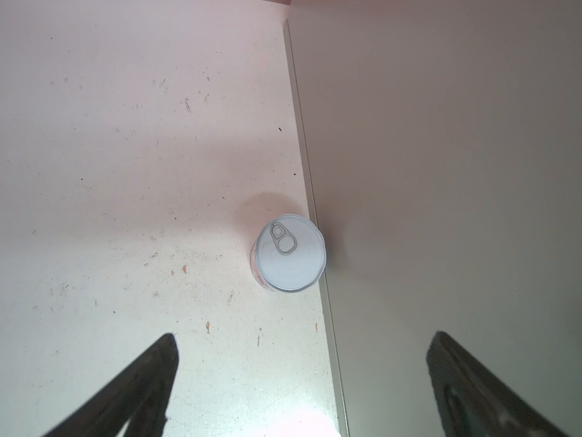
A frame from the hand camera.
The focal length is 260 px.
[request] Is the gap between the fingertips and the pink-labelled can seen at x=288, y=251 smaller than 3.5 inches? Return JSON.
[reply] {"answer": false}
